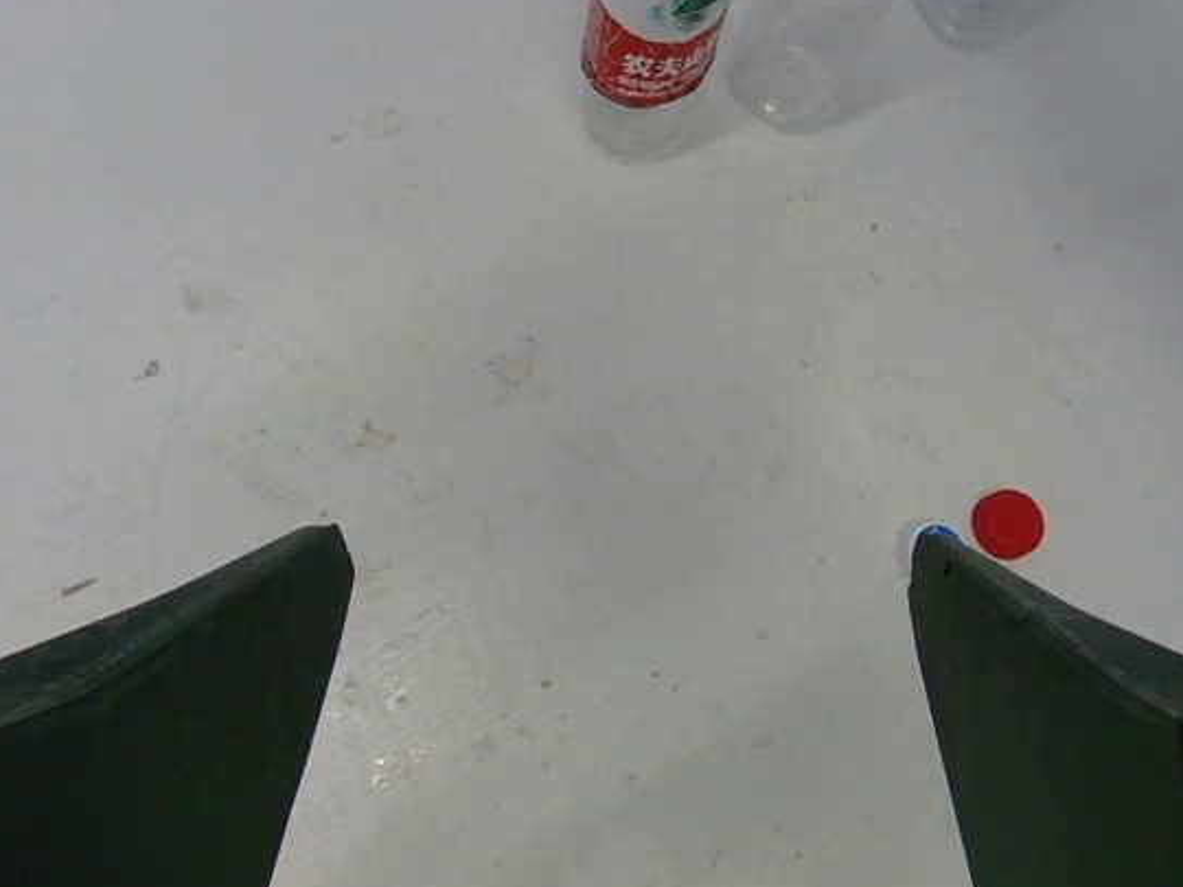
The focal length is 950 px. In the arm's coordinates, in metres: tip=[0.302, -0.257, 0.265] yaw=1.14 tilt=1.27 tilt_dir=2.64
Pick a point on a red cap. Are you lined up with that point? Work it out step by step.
Red cap: pixel (1008, 517)
Spot straight below the gripper: (520, 710)
Error right in the image: about 0.220 m
Error up in the image: about 0.091 m
Image right, in the arm's axes = (cos(yaw), sin(yaw)) = (cos(1.14), sin(1.14)) = (0.418, 0.909)
Image up, in the arm's axes = (-sin(yaw), cos(yaw)) = (-0.909, 0.418)
Move = error right * image right + error up * image up = 0.220 * (0.418, 0.909) + 0.091 * (-0.909, 0.418) = (0.009, 0.238) m
Target = tip + move = (0.302, -0.257) + (0.009, 0.238) = (0.311, -0.019) m
Distance to move = sqrt(0.009^2 + 0.238^2) = 0.238 m
Lined up (within 0.02 m)? 0.238 >= 0.02, so no
